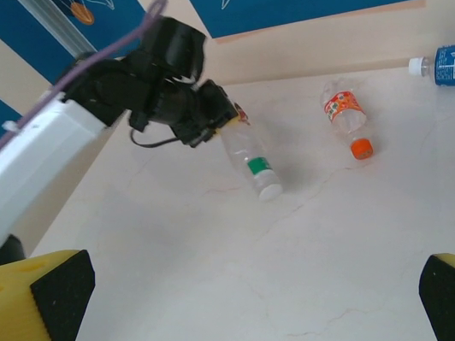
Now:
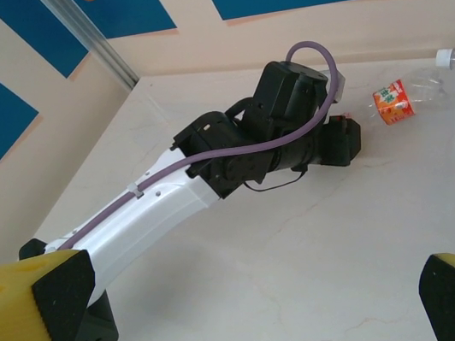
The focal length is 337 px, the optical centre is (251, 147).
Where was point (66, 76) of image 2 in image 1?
hidden
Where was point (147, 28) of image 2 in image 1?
hidden
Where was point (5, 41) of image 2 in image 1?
[9, 64]
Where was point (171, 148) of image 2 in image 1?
moved
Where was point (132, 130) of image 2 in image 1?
[128, 145]
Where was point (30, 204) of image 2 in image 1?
[30, 219]
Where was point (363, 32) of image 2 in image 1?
[341, 45]
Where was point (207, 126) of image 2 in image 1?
moved
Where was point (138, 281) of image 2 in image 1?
[133, 286]
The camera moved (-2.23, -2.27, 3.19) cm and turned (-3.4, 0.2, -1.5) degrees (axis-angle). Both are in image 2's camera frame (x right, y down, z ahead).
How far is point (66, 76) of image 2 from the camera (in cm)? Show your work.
Match in image 1: hidden, so can't triangulate
Depth by eye: about 81.9 cm
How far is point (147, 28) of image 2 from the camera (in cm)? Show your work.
Match in image 1: hidden, so can't triangulate
Depth by eye: about 77.7 cm
